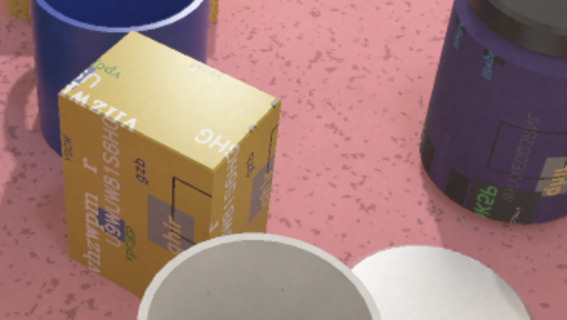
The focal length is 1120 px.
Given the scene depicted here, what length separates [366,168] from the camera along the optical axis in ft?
1.763

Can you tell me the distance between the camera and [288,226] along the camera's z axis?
0.507 m

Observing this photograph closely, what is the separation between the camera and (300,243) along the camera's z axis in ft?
1.239

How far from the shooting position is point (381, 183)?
1.742 feet

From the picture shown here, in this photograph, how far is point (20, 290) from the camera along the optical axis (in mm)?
469

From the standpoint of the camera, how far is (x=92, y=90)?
416mm
